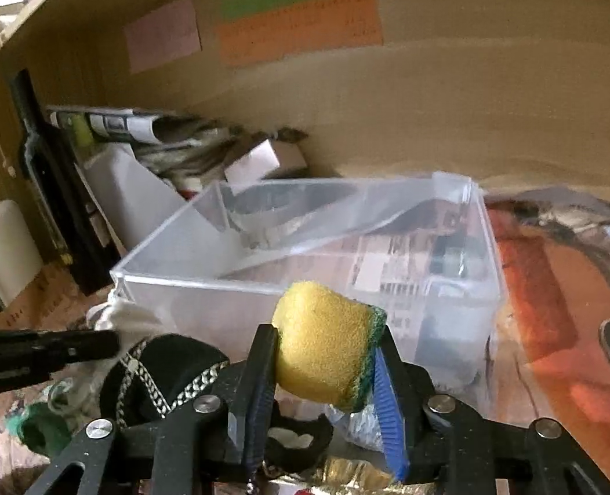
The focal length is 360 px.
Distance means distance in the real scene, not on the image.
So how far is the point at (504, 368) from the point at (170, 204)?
They're about 14.4 in apart.

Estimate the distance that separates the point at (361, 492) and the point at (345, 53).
roughly 15.5 in

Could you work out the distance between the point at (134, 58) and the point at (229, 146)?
Close to 9.6 in.

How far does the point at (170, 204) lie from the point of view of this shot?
Its depth is about 15.3 in.

